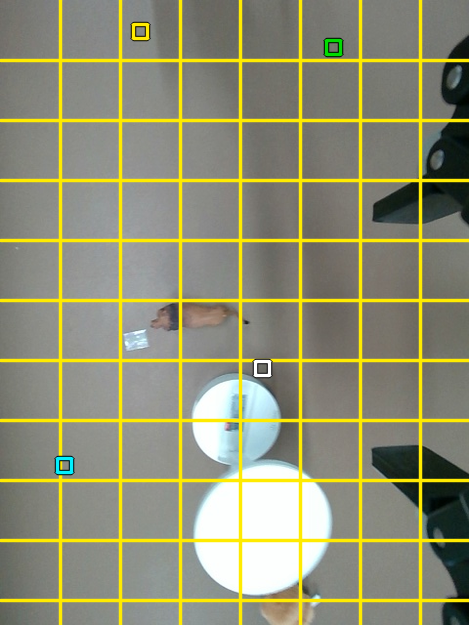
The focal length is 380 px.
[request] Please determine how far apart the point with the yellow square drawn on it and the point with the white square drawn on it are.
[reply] Roughly 47.8 cm in a straight line.
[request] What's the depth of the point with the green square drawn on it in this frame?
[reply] About 52.5 cm from the camera.
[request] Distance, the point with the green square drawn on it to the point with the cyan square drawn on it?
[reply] The distance is about 68.8 cm.
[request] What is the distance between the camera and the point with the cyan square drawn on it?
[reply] The depth is 51.1 cm.
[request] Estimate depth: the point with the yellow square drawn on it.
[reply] Roughly 49.2 cm from the viewpoint.
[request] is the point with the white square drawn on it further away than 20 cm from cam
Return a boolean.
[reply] true
